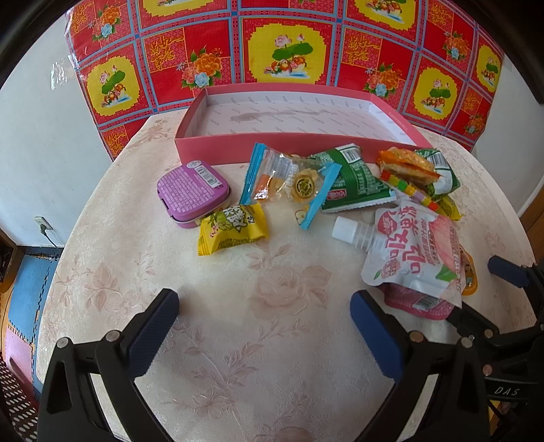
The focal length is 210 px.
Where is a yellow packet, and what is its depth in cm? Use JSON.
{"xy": [238, 224], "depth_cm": 12.1}
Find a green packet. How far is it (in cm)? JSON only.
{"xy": [356, 189], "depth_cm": 13.0}
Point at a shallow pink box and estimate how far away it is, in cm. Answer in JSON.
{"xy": [305, 120], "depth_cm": 23.5}
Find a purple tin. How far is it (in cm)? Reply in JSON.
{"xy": [191, 190], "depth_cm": 13.8}
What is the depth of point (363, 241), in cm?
11.8
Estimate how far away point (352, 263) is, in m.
0.124
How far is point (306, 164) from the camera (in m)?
0.133
